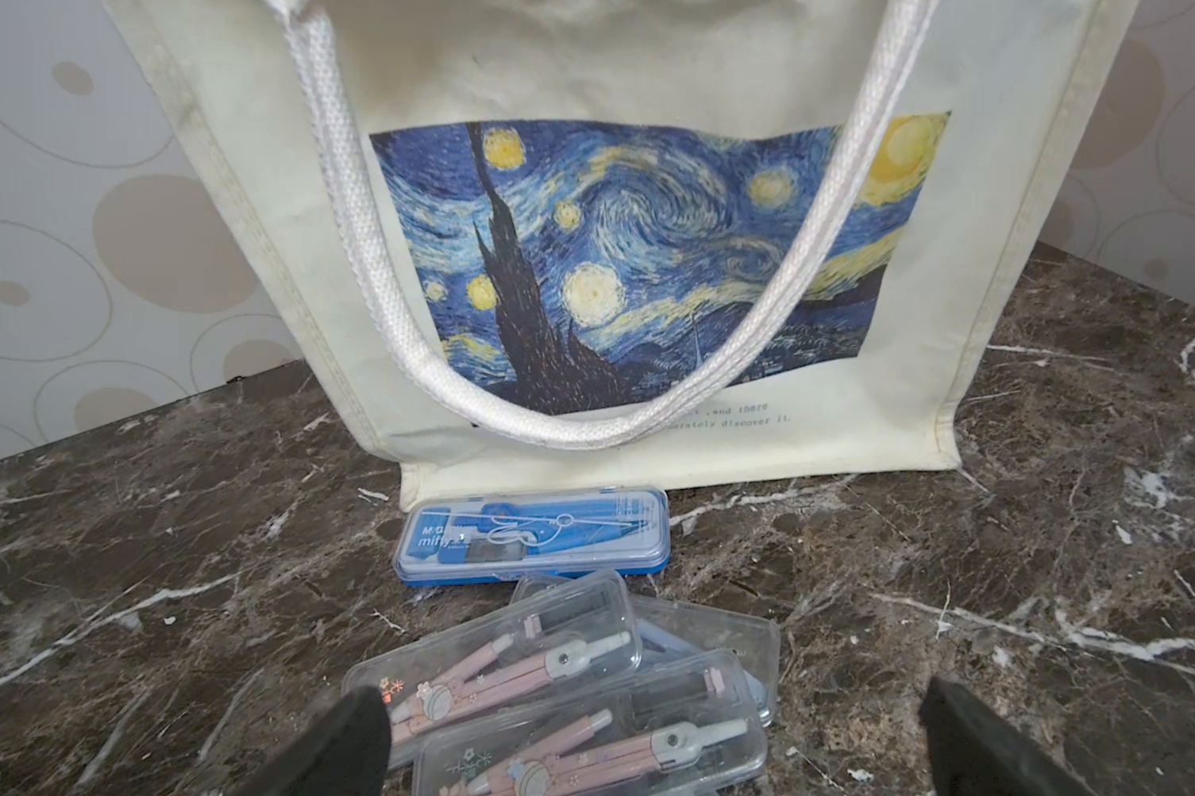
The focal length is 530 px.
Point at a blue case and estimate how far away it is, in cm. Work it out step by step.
Location: (535, 537)
Edge pixels: (398, 544), (669, 528)
Size in pixels = sqrt((669 - 398)^2 + (544 - 528)^2) = 271 px
Physical size: about 15.8 cm
Distance = focal length * physical size / size in pixels = 530 * 15.8 / 271 = 30.9 cm
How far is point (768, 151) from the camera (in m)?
0.21
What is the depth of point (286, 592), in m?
0.31
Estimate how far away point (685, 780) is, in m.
0.20
